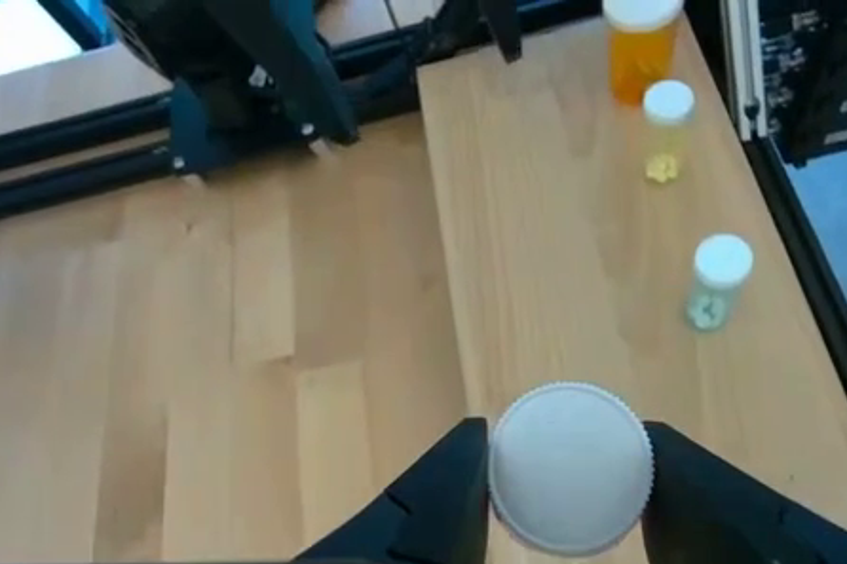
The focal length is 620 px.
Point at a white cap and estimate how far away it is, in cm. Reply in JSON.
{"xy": [570, 468], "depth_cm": 9.7}
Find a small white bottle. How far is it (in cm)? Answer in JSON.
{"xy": [722, 255], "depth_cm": 29.1}
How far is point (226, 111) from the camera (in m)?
0.467
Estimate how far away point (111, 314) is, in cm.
46.1
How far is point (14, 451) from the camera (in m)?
0.427
